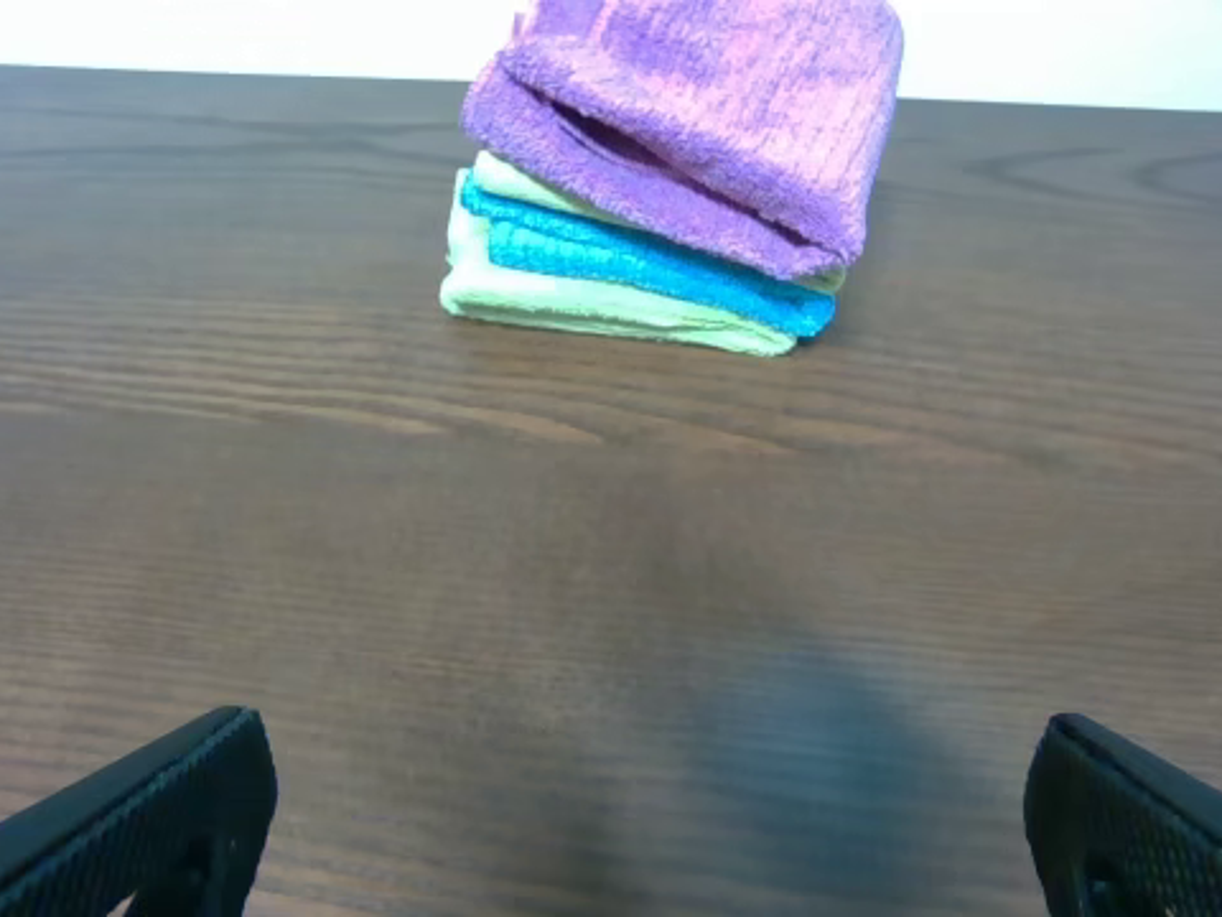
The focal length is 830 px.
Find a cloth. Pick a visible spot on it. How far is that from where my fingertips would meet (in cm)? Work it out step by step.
Where the fingertips would meet: pixel (634, 753), depth ~ 9.5 cm
Cloth: pixel (696, 110), depth ~ 30.6 cm
Forward = object depth - fingertip depth = 30.6 - 9.5 = 21.1 cm
Right of the fingertips ~ 2.1 cm
Down from the fingertips ~ -16.3 cm
Distance = sqrt(forward**2 + right**2 + down**2) = sqrt(21.1**2 + 2.1**2 + (-16.3)**2) = 26.7 cm
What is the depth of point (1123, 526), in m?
0.296
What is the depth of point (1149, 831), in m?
0.073
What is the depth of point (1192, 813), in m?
0.069
